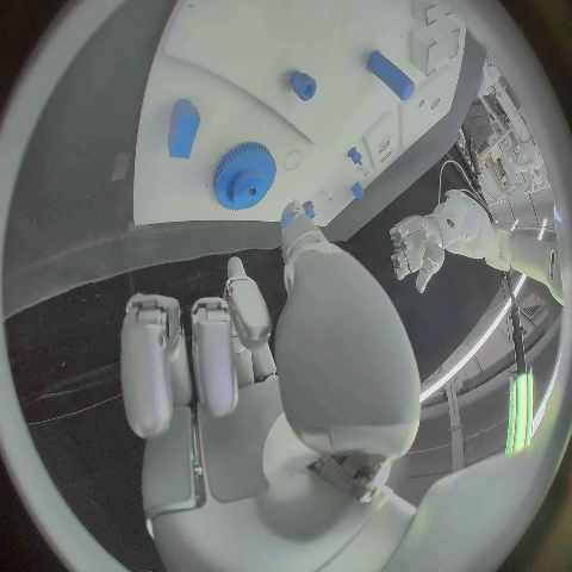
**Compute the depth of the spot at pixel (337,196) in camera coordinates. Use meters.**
~0.297 meters.

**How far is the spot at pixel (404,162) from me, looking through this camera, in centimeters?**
~28.8 centimeters.

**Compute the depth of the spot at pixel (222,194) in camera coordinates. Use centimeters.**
~13.3 centimeters.

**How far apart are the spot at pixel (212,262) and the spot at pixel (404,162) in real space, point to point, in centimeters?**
~73.2 centimeters.

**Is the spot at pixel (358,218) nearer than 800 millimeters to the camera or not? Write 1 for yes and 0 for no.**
1

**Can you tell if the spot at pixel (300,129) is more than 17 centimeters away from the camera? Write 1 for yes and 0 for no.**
0

